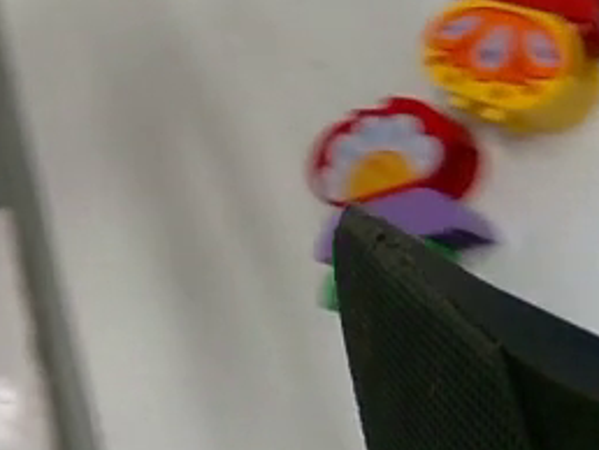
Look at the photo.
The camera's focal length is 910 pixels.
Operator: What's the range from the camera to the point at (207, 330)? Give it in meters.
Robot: 0.454 m.
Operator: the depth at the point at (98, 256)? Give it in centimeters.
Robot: 51.6 cm.
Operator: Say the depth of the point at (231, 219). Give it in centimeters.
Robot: 46.0 cm.
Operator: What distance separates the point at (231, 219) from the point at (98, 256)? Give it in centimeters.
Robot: 10.0 cm.
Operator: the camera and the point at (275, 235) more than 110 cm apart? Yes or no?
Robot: No.
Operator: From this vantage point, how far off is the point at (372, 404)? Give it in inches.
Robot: 5.3 in.
